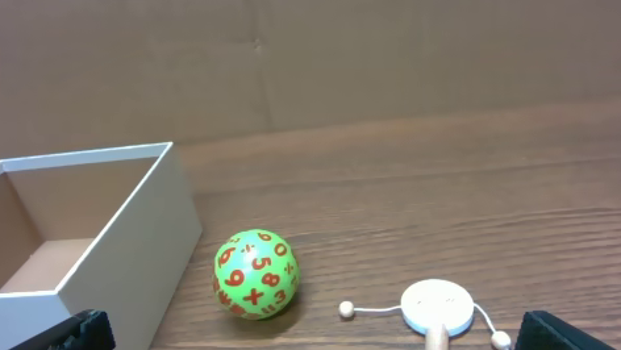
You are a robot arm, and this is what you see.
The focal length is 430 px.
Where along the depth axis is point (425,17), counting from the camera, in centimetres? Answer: 54.5cm
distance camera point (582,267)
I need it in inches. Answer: 12.9in
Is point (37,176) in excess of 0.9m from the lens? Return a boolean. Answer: false
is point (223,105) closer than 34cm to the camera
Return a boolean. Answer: false
